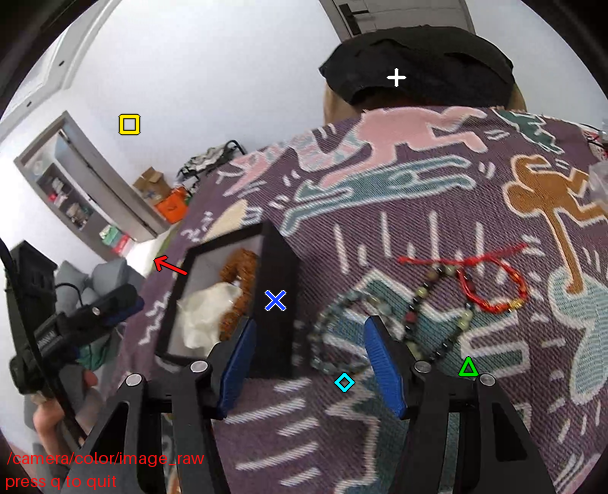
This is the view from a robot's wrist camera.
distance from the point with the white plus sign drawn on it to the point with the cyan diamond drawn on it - 544mm
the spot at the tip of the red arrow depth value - 2102mm
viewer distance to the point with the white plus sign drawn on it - 354mm
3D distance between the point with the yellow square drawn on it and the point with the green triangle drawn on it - 2580mm
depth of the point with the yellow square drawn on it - 1423mm
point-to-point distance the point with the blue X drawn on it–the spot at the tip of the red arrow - 2493mm
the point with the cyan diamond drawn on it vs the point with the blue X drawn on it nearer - The point with the cyan diamond drawn on it
